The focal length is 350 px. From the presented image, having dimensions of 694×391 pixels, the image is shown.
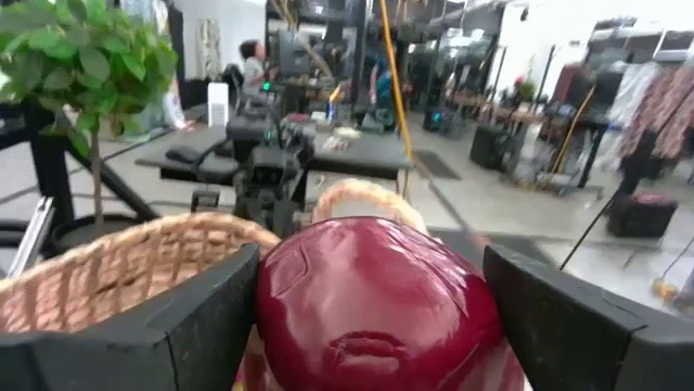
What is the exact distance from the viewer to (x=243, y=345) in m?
0.090

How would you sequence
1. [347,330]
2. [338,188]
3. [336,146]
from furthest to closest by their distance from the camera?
[336,146]
[338,188]
[347,330]

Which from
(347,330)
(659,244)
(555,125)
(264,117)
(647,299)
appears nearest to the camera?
(347,330)

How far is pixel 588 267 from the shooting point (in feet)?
8.515

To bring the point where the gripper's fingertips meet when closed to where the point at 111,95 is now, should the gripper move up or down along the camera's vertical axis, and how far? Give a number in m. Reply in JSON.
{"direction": "up", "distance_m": 0.145}

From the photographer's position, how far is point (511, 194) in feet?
13.171

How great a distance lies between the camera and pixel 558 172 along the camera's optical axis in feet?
13.825

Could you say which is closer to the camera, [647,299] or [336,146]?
[336,146]

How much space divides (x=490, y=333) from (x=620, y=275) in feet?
10.540

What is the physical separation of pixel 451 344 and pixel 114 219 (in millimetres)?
668

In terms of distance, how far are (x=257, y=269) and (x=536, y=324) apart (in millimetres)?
72

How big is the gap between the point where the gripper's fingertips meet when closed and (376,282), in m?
0.027

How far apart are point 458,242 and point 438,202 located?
84.8 cm

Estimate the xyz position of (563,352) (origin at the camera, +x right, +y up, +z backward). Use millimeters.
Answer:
(47, -33, -74)

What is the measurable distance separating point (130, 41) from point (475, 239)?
277.3 cm

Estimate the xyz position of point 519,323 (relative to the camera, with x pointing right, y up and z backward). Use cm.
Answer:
(4.5, -3.2, -8.8)

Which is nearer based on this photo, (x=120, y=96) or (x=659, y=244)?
(x=120, y=96)

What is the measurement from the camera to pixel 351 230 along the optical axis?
96 mm

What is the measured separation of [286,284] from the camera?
0.088 metres

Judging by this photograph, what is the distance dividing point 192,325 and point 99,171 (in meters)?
0.568

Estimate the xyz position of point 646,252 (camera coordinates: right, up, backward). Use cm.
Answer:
(257.9, -46.5, -295.4)

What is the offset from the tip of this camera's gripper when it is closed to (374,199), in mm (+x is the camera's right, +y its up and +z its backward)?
(9, 18, -120)

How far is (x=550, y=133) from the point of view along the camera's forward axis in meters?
4.252

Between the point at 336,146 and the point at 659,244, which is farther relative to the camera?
the point at 659,244

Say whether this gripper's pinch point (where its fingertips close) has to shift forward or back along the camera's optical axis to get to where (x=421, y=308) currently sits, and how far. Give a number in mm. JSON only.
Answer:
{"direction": "back", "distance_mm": 31}

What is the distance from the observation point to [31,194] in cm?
271.5

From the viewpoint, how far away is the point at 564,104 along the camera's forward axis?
13.333 feet
